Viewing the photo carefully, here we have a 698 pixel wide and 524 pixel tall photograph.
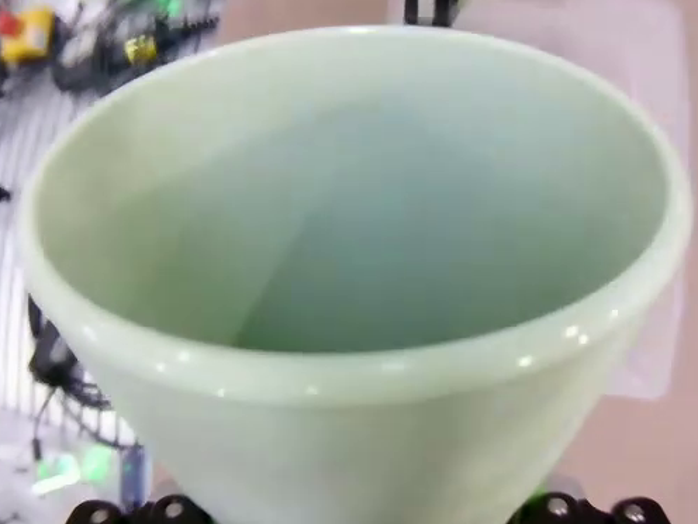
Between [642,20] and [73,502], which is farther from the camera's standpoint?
[73,502]

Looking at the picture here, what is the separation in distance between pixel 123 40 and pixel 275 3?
272mm

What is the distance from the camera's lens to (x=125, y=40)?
587 mm

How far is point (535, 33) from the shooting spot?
0.409 metres

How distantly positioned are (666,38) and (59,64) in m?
0.736

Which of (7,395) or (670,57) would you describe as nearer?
(670,57)

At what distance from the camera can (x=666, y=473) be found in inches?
13.84

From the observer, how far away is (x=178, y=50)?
1.957 feet

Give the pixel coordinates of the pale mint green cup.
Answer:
(359, 303)

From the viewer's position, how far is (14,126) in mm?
639

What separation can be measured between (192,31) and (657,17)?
1.780 feet

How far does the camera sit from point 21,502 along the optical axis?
0.455 meters

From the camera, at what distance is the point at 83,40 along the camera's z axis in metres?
0.590

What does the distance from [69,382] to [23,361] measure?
0.097 m

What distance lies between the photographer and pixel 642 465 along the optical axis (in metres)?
0.356

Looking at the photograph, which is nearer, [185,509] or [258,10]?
[185,509]

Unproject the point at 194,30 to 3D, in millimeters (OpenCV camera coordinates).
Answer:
(-199, -298, 592)

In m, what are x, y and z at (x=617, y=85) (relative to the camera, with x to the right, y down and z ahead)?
(0.238, -0.159, 0.394)
